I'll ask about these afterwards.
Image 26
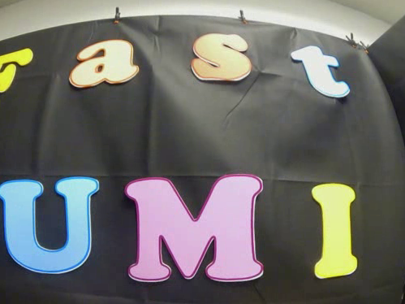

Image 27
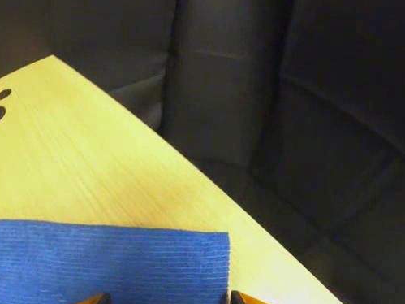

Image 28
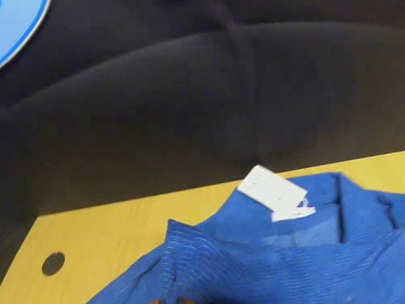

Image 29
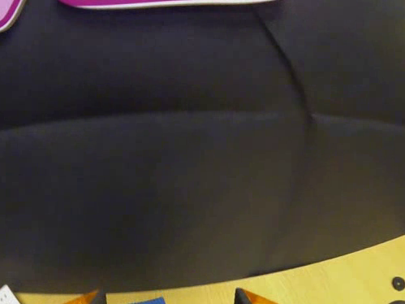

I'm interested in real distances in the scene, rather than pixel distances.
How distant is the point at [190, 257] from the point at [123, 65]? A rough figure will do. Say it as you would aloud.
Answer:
two hundred twenty-nine millimetres
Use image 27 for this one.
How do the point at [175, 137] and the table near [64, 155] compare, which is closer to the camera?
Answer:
the table near [64, 155]
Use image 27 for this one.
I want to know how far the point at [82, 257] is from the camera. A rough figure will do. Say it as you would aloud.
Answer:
one hundred fifty-seven millimetres
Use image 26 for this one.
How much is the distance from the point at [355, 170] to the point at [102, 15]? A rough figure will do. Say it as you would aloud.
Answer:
one thousand forty-two millimetres
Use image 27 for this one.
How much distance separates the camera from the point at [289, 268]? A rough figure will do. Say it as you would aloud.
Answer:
one hundred seventy-eight millimetres
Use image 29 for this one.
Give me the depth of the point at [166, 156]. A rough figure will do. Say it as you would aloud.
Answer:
one hundred eighty-seven millimetres
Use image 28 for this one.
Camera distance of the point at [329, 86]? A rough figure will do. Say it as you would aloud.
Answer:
two hundred eighty-six millimetres
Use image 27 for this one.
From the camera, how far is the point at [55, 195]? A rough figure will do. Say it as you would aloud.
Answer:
two hundred seven millimetres
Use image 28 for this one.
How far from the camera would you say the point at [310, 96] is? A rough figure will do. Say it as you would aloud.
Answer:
two hundred ninety-eight millimetres
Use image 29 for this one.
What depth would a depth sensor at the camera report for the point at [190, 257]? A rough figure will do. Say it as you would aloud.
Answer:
two hundred sixty-five millimetres
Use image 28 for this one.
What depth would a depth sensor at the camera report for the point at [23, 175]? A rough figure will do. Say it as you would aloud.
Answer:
four hundred millimetres
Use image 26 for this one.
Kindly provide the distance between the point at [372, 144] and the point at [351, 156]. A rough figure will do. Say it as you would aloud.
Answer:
one hundred twelve millimetres
